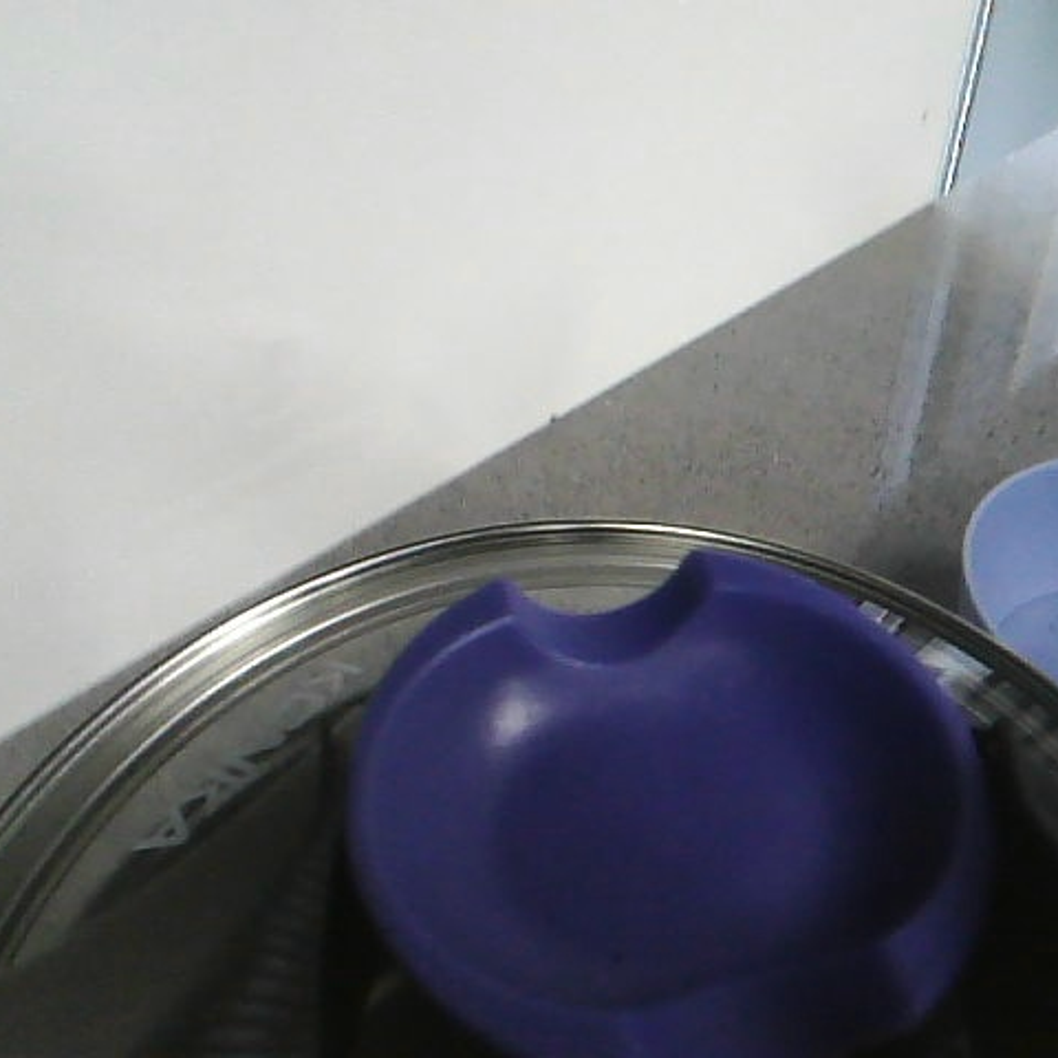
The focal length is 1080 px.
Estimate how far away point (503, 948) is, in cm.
9.5
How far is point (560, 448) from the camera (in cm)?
49.8
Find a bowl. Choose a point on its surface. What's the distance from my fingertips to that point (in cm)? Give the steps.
Where the fingertips would meet: pixel (676, 794), depth ~ 11.6 cm
Bowl: pixel (675, 825), depth ~ 10.6 cm
Forward = object depth - fingertip depth = 10.6 - 11.6 = -1.0 cm
Right of the fingertips ~ 0.0 cm
Down from the fingertips ~ 0.0 cm
Straight-line distance = sqrt(forward**2 + right**2 + down**2) = sqrt((-1.0)**2 + 0.0**2 + 0.0**2) = 1.0 cm
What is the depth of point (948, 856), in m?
0.10
